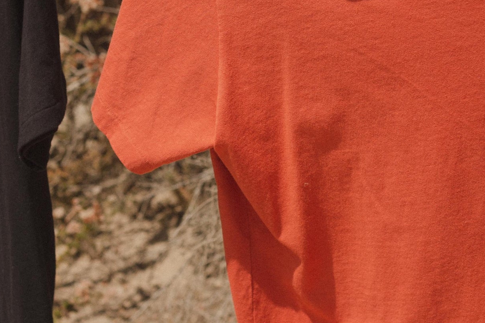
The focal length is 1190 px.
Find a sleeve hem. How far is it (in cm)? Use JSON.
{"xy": [120, 138], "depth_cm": 104.7}
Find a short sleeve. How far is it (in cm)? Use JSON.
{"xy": [162, 49], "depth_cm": 105.3}
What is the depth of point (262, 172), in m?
1.045
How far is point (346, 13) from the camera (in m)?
1.012
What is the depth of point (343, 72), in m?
1.016
